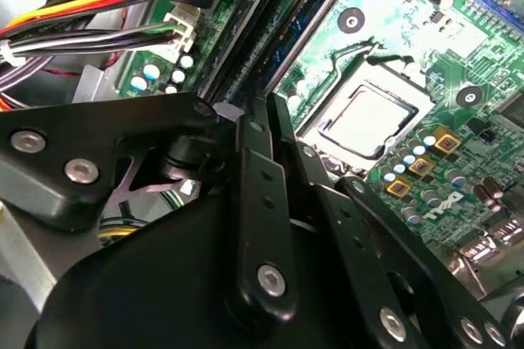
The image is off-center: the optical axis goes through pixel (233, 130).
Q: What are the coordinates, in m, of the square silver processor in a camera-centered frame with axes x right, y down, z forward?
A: (0.070, -0.010, 0.180)
